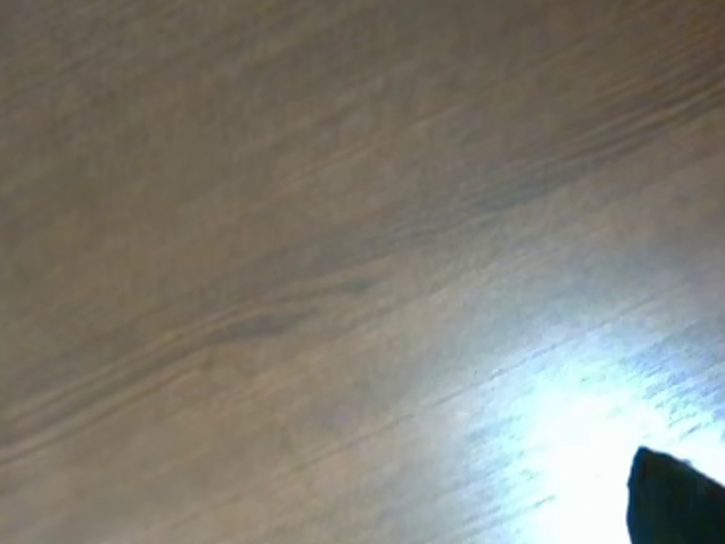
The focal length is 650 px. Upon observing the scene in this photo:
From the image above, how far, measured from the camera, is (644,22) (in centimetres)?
36.8

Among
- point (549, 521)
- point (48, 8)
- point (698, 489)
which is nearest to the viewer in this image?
point (698, 489)

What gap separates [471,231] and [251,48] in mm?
154

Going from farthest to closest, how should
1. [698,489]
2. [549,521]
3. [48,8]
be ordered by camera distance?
1. [549,521]
2. [48,8]
3. [698,489]

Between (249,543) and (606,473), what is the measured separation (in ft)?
0.656

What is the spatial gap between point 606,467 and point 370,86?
0.245 m

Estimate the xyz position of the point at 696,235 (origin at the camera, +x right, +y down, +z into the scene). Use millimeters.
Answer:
(178, -20, 377)

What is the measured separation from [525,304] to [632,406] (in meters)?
0.082

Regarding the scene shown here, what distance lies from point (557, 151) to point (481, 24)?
8.0cm

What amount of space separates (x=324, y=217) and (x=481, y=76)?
11.3 centimetres

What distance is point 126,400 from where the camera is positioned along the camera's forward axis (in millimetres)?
339

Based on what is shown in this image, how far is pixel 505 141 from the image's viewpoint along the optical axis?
0.361 meters

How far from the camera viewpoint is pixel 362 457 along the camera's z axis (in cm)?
35.8

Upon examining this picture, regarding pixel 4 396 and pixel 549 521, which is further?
pixel 549 521

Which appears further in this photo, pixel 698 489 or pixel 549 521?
pixel 549 521

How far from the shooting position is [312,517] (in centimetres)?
35.6

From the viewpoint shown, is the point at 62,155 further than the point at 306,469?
No

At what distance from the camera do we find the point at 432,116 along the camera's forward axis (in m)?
0.355

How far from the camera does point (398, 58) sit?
0.351 m

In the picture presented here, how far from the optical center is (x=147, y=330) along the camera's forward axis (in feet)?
1.112

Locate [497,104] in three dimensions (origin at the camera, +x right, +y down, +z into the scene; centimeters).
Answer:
(7.1, -9.1, 35.9)

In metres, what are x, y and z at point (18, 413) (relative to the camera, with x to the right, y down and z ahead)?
(-0.188, 0.078, 0.331)

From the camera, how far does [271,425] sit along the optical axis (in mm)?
351
